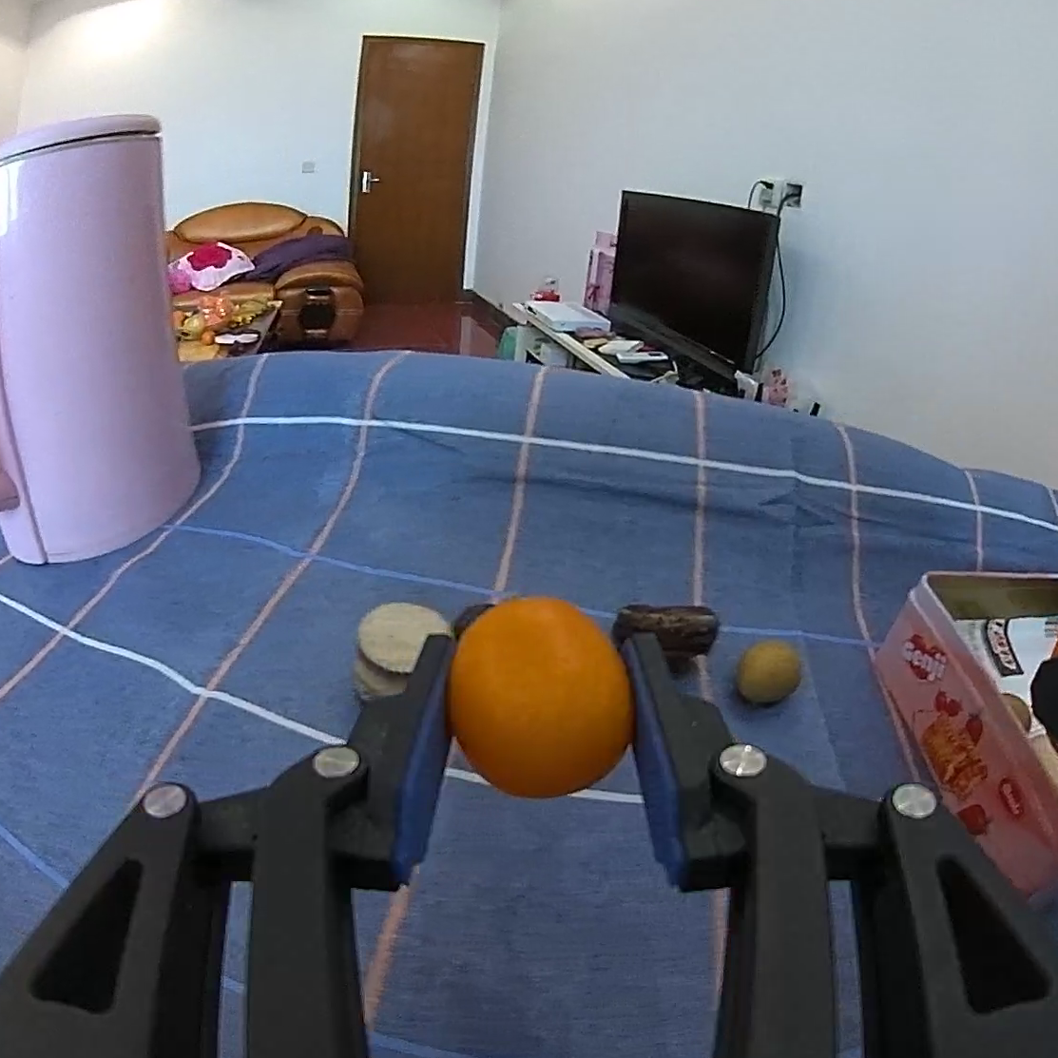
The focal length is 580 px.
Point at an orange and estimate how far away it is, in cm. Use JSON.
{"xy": [543, 706], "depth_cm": 9.3}
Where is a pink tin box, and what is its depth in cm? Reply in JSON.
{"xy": [991, 775], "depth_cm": 14.1}
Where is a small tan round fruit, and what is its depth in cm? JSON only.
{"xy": [770, 671], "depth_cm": 20.1}
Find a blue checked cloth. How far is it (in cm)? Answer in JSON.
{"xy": [225, 659], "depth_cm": 19.4}
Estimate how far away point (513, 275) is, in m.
3.355
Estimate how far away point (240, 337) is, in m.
1.628
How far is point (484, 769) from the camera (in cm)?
9.7
